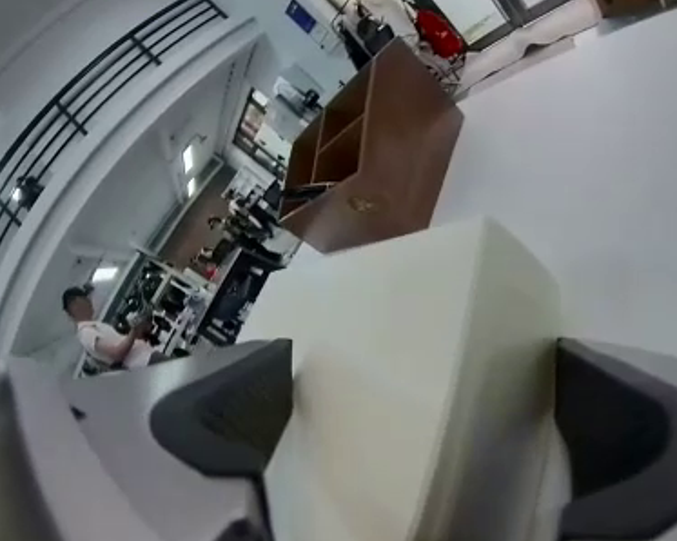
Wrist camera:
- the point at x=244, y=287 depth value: 106.9 in
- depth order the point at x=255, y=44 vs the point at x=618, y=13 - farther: the point at x=255, y=44
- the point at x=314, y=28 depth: 108.6 in
